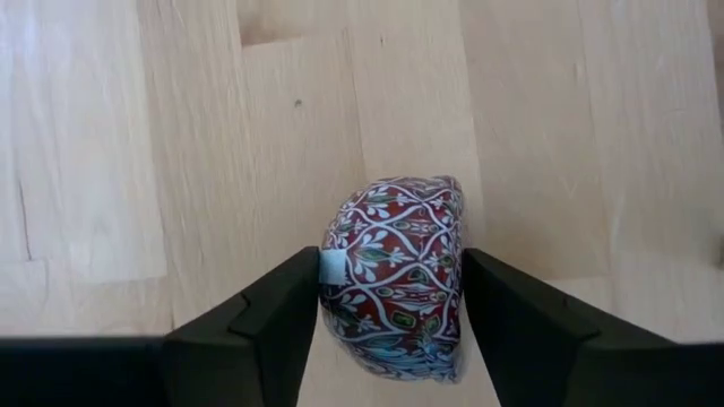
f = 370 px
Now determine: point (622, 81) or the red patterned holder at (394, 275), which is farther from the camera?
Point (622, 81), it's more distant.
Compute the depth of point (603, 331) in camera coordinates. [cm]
6.0 centimetres, roughly.
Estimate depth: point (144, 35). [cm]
Looks like 16.2 centimetres.
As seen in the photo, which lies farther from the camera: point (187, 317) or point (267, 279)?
I'd go with point (187, 317).
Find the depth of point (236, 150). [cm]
Around 15.8 centimetres.
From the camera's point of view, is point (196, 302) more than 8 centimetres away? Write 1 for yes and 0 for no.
1
